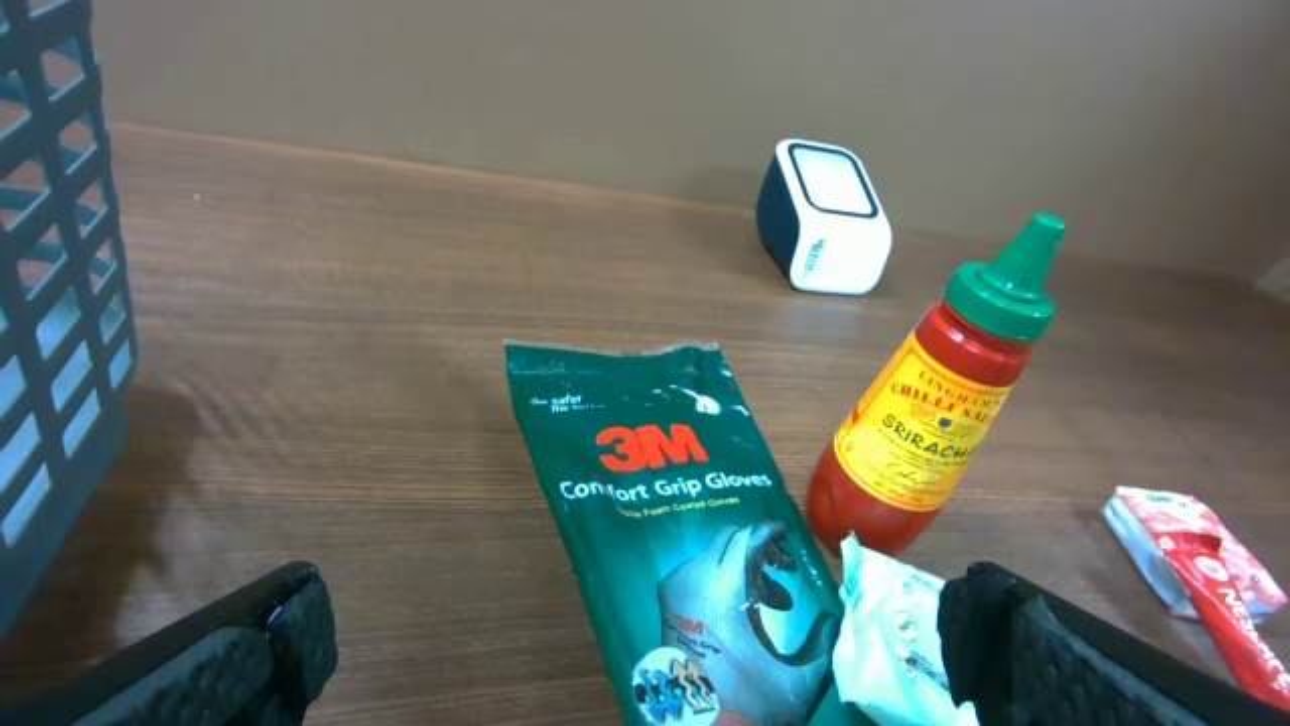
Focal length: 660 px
**If I stand where the camera is, which way do I move my hand to go from the red tube at 1194,559 to the bottle at 932,420, right or left?**
left

**Would a robot that believes the red tube at 1194,559 is further right than the bottle at 932,420 in this view be mistaken?**
no

**Counting pixel rows from the top of the image, which of the scanner at 825,214 or the red tube at 1194,559 has the higher row index?**
the red tube

